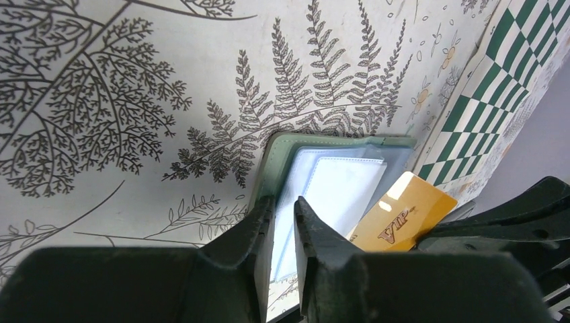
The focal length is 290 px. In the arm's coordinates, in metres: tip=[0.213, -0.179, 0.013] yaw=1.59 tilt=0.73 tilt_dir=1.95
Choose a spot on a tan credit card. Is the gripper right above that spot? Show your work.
Tan credit card: at (414, 205)
Where the gripper would land: (280, 199)
Offset right in the picture ≈ 0.088 m
Offset up in the picture ≈ -0.035 m
Picture right, in the arm's axes = (cos(yaw), sin(yaw)) = (cos(1.59), sin(1.59)) = (-0.019, 1.000)
Picture up, in the arm's axes = (-sin(yaw), cos(yaw)) = (-1.000, -0.019)
Move = offset right × picture right + offset up × picture up = 0.088 × (-0.019, 1.000) + (-0.035) × (-1.000, -0.019) = (0.033, 0.089) m
Target = tip + move = (0.213, -0.179) + (0.033, 0.089) = (0.246, -0.090) m
Length of the move = √(0.033² + 0.089²) = 0.095 m
Lined up (within 0.02 m)? 0.095 ≥ 0.02, so no
